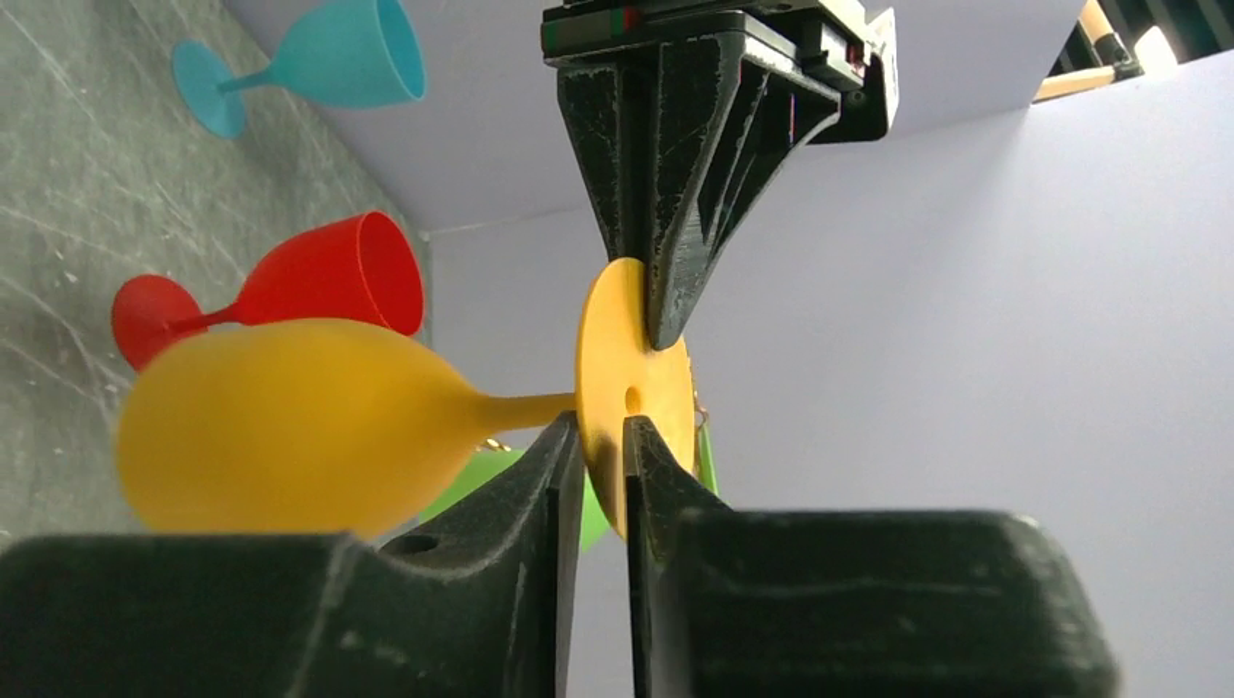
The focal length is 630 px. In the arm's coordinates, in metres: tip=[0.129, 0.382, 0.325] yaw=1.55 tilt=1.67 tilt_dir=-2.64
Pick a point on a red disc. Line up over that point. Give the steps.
Red disc: pixel (152, 304)
Spot straight below the gripper: left of the picture
Error right in the picture ≈ -0.021 m, ignoring height (the point only appears right of the landing spot because of the viewpoint)
Error up in the picture ≈ 0.256 m
Picture right, in the arm's axes = (cos(yaw), sin(yaw)) = (cos(1.55), sin(1.55)) = (0.021, 1.000)
Picture up, in the arm's axes = (-sin(yaw), cos(yaw)) = (-1.000, 0.021)
Move = error right × picture right + error up × picture up = -0.021 × (0.021, 1.000) + 0.256 × (-1.000, 0.021) = (-0.256, -0.016) m
New position = tip + move = (0.129, 0.382) + (-0.256, -0.016) = (-0.127, 0.366) m
Length of the move = √((-0.256)² + (-0.016)²) = 0.256 m
Lined up before moving (within 0.02 m)? 0.256 ≥ 0.02, so no
